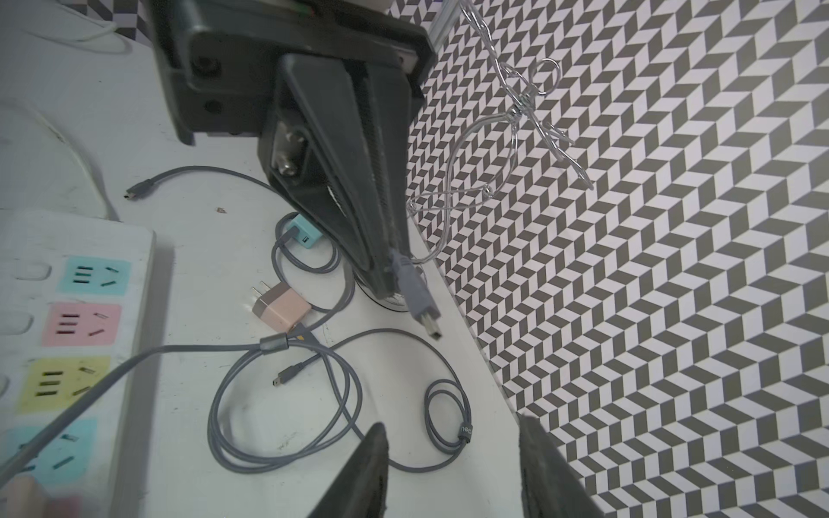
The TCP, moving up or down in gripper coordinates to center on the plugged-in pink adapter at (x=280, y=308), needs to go 10.8 centimeters down.
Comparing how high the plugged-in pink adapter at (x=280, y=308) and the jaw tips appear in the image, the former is higher.
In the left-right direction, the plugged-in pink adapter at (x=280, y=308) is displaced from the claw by 18.1 centimeters to the left.
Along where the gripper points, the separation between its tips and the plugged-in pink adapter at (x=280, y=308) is 22.6 centimeters.
